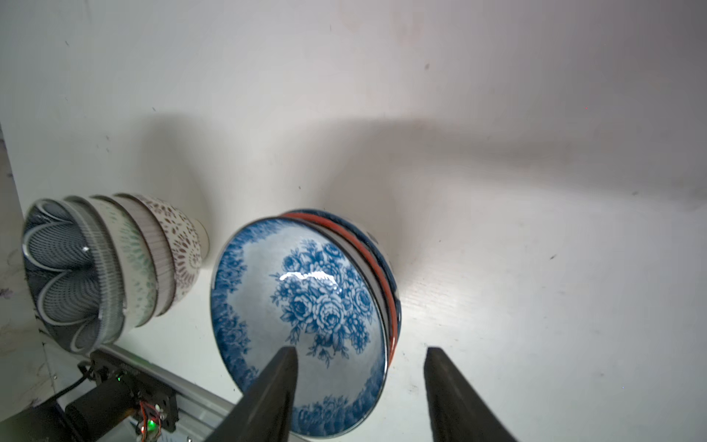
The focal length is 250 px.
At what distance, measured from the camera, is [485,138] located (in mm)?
161

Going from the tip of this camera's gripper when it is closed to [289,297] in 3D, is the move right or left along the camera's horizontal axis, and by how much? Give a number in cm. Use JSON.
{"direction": "left", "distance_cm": 4.7}

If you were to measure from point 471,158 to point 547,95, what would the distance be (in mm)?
51

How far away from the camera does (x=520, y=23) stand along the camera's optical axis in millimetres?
144

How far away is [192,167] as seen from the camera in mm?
261

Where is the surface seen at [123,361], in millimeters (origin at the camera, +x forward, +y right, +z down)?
(398, -372, 213)

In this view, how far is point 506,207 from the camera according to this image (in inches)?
6.43

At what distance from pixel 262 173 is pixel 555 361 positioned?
266mm

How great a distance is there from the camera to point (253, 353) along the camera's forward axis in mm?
164

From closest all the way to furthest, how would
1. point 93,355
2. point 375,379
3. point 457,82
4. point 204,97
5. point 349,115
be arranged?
point 375,379
point 457,82
point 349,115
point 204,97
point 93,355

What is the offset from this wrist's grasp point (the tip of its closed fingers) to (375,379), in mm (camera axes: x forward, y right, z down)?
(43, 11, 33)

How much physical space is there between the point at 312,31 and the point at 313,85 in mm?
35

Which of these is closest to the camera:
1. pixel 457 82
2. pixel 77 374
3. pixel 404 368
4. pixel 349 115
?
pixel 457 82

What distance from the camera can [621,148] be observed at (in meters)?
0.138

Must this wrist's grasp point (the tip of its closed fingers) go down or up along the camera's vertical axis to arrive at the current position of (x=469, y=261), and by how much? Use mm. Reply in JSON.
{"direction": "up", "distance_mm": 22}

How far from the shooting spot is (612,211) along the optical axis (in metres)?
0.144

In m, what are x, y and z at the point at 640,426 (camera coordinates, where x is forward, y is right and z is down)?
(0.160, 0.185, 0.125)

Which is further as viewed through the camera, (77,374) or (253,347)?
(77,374)

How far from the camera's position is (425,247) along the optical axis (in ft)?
0.616

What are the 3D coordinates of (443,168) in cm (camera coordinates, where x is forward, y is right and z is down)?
(17.3, 6.2, -3.3)

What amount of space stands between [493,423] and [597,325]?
0.155 metres

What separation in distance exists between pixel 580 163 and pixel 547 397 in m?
0.152

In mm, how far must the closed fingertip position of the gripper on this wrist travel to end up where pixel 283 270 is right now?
95

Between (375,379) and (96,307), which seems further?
(96,307)

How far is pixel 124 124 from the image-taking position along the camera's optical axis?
29.0cm

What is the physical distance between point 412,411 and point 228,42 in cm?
34.5

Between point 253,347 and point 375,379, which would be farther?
point 253,347
